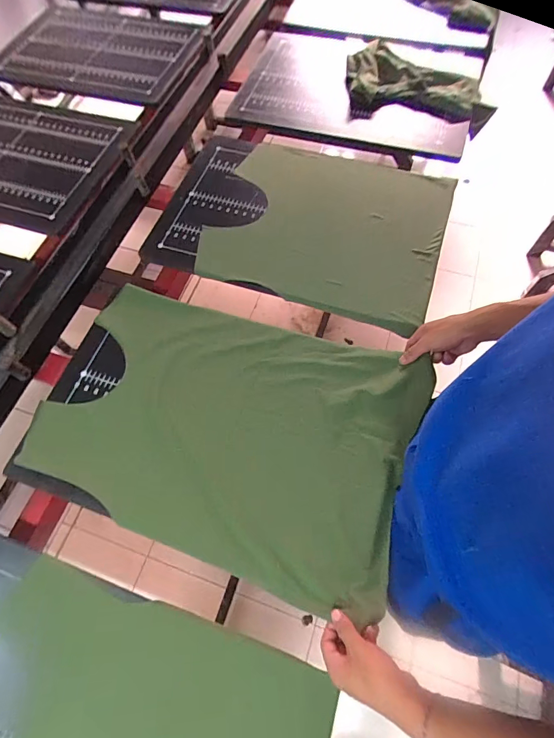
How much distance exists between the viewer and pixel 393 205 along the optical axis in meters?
1.18

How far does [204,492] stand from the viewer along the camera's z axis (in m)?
0.63

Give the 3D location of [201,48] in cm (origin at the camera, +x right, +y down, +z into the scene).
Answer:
(-20.6, -88.0, 106.5)

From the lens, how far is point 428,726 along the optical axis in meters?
0.38

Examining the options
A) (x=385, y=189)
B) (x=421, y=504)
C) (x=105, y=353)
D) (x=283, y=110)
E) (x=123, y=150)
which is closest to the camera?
(x=421, y=504)

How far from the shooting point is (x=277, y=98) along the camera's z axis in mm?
974

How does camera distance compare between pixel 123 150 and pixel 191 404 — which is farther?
pixel 123 150

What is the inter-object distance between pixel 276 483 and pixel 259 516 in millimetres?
57

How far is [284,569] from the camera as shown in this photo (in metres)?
0.56

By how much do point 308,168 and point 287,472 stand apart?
0.73 metres

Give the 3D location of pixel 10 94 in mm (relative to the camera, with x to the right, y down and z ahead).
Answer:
(-1162, -1197, 1689)

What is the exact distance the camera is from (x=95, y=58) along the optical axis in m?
1.02

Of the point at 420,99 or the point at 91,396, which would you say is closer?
the point at 91,396

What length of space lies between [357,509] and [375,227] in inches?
37.76

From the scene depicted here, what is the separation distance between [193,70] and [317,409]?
100.3 cm

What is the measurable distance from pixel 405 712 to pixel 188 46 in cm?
148.8

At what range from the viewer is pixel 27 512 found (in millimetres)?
648

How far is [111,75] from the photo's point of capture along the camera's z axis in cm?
100.6

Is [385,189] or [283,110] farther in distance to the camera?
[385,189]

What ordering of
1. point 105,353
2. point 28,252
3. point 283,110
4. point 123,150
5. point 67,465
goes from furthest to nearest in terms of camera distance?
point 28,252 → point 283,110 → point 123,150 → point 105,353 → point 67,465

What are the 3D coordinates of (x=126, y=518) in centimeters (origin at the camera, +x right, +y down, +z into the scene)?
(-23.5, 23.3, 60.5)

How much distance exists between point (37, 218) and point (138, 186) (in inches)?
10.02

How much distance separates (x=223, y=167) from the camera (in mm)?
892
